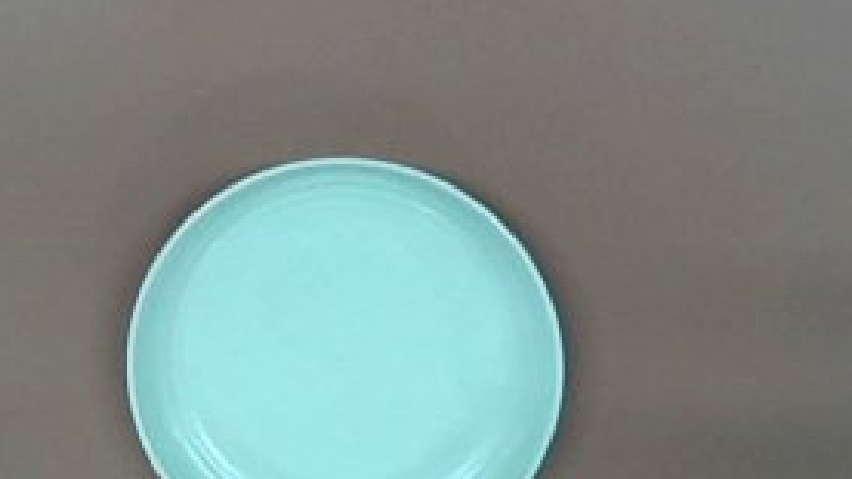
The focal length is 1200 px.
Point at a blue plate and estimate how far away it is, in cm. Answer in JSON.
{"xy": [347, 341], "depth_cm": 56.2}
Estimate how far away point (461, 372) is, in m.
0.560
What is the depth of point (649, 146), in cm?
54.2
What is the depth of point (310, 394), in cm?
56.7
